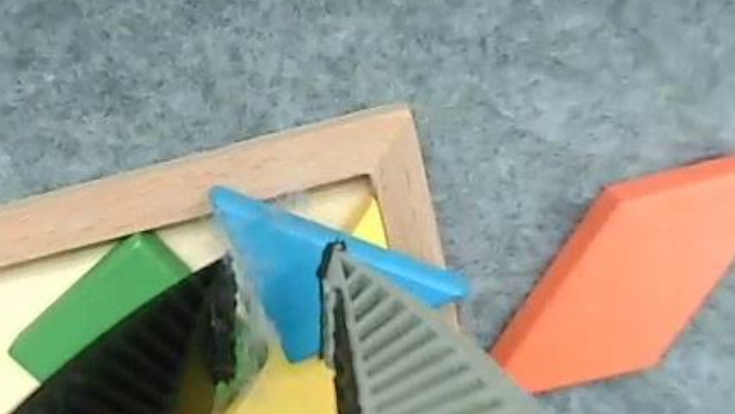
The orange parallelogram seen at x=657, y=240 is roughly 26 mm across.
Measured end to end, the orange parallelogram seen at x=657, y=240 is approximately 55 mm.
